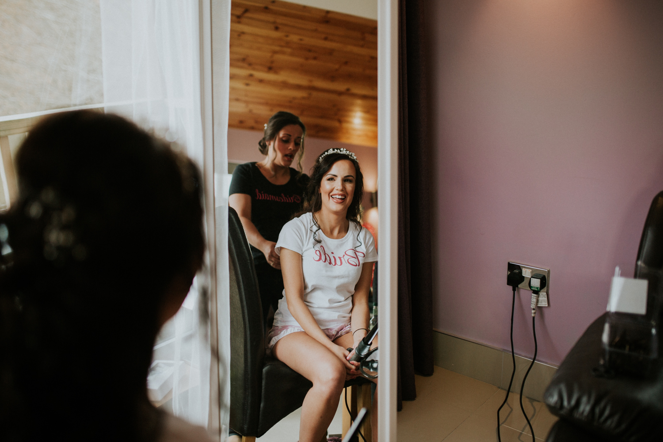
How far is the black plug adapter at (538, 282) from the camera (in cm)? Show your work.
Edge pixels: (537, 273), (537, 292)
Real size ≈ 7.7 cm
Apparent size = 292 − 273 = 19 px
Focal length ≈ 370 px
Depth = focal length × real size / apparent size = 370 × 7.7 / 19 = 149.9 cm
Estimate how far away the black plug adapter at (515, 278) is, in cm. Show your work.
Edge pixels: (521, 270), (507, 284)
Real size ≈ 8.2 cm
Apparent size = √((521 − 507)² + (284 − 270)²) = 20 px
Depth = focal length × real size / apparent size = 370 × 8.2 / 20 = 151.7 cm
